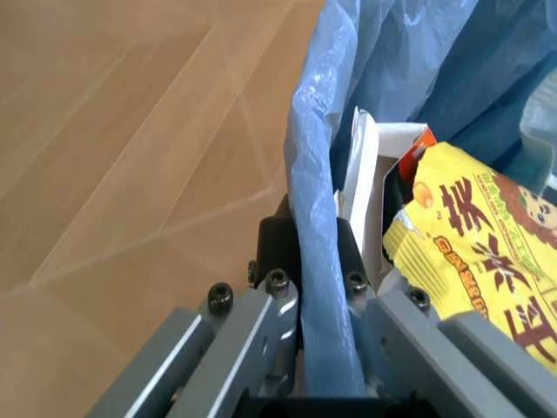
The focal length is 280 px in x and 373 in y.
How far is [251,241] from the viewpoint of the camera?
0.486 meters

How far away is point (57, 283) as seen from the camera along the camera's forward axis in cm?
45.0

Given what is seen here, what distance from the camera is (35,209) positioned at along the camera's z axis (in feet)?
1.629

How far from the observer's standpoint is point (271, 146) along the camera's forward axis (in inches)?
22.15

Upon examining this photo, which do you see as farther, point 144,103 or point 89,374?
point 144,103

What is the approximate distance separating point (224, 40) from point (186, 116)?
196mm

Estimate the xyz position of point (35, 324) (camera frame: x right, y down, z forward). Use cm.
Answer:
(-36.7, 12.9, 42.6)

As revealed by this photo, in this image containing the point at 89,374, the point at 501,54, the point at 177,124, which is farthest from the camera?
the point at 177,124

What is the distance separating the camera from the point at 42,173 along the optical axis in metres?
0.525

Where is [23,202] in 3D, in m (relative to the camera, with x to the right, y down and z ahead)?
(-0.454, -0.011, 0.502)

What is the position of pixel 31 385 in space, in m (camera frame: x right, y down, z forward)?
(-0.346, 0.185, 0.397)

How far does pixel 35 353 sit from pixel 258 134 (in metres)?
0.449

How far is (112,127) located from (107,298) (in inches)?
10.70

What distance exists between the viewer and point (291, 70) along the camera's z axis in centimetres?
64.8

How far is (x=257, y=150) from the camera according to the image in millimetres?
558

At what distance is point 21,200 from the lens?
50.3 centimetres

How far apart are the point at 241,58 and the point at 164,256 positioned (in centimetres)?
38.8

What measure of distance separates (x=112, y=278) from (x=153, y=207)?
0.357 ft

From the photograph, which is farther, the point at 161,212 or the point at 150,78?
the point at 150,78

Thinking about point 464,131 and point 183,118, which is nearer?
point 464,131

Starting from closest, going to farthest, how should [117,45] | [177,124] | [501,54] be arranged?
[501,54] < [177,124] < [117,45]

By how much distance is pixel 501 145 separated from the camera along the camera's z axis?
0.190m

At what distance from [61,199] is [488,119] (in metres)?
0.620
